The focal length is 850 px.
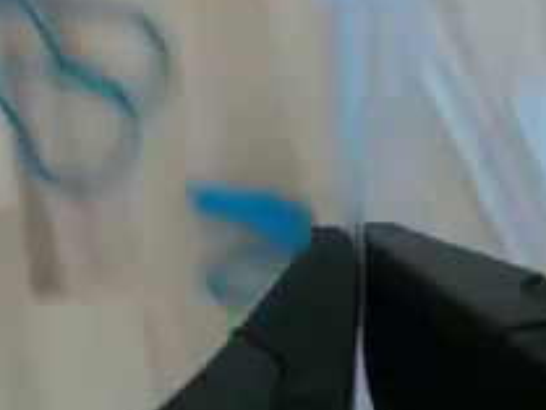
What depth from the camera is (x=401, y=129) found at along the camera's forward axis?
271 mm

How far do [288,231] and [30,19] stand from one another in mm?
107

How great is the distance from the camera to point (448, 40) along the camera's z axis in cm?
27.1

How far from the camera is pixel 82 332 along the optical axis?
0.268m

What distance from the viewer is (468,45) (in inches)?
10.68

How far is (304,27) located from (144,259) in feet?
0.294

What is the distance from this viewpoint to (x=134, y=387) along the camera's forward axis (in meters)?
0.269

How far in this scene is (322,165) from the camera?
0.887 ft

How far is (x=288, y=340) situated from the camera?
0.074 meters

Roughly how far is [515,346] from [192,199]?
0.209 m

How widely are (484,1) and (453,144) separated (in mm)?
48

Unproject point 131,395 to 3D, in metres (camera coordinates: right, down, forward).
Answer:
(-0.044, 0.058, 0.269)

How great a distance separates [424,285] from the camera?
8.2cm

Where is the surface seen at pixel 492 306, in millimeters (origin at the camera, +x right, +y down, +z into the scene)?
(19, 9, 74)

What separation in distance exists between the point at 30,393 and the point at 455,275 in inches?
8.35

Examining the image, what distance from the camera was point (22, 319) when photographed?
26.7 cm

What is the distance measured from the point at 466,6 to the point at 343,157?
0.210 feet

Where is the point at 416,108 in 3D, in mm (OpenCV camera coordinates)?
(46, -31, 271)
